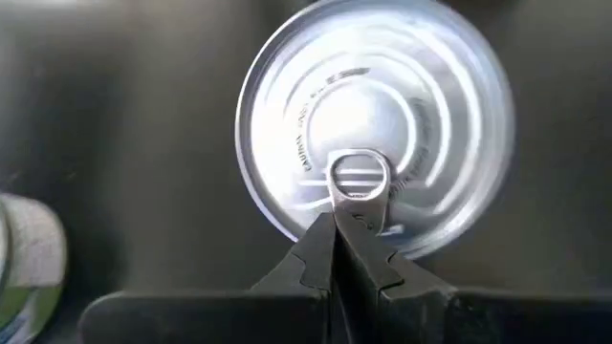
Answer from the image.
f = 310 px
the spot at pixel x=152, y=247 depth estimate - 0.128 m
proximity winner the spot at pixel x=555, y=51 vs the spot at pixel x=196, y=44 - the spot at pixel x=555, y=51
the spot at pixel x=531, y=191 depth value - 0.108 m
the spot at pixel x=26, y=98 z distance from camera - 0.164 m
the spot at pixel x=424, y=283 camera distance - 0.060 m
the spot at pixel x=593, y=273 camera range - 0.099 m
